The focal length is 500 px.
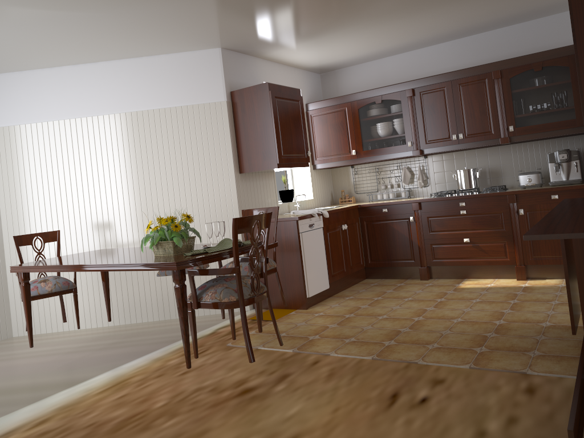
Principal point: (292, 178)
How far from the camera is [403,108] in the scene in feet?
17.2

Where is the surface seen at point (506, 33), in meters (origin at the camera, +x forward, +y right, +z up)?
(5.11, 2.17, 1.47)

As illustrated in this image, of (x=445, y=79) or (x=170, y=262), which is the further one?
(x=445, y=79)

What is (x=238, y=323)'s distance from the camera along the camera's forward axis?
13.8 ft

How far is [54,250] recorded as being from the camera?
467 centimetres

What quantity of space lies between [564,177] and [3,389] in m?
4.71

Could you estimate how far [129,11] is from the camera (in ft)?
11.8

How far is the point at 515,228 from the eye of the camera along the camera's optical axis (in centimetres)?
457

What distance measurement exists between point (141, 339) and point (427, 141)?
128 inches

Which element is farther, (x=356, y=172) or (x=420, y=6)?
(x=356, y=172)

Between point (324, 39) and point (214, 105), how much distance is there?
1.23 metres

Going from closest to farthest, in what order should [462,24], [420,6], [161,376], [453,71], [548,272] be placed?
[161,376], [420,6], [548,272], [462,24], [453,71]

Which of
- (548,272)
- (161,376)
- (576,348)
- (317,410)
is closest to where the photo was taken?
(317,410)

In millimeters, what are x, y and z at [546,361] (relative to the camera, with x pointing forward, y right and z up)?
(2649, 1338, -960)

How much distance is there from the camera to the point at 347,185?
20.2 ft

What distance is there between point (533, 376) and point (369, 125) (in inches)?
132

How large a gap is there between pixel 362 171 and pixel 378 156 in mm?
624

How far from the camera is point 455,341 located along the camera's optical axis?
3125mm

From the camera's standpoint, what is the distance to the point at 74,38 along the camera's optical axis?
13.2 ft

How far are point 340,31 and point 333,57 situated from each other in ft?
3.08

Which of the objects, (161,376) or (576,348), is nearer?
(576,348)

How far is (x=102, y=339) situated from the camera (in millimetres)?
4193

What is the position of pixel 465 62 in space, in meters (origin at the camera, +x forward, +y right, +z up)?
(5.33, 1.84, 1.23)
